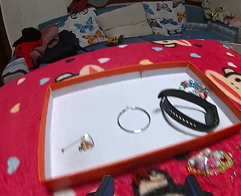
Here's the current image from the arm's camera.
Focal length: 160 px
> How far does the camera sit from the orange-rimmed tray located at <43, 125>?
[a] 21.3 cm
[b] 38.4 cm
[a] 21.3 cm
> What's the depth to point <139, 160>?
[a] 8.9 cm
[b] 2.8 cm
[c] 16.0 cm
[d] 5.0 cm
[c] 16.0 cm
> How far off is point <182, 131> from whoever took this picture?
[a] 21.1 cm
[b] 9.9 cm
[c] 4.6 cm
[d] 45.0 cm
[a] 21.1 cm
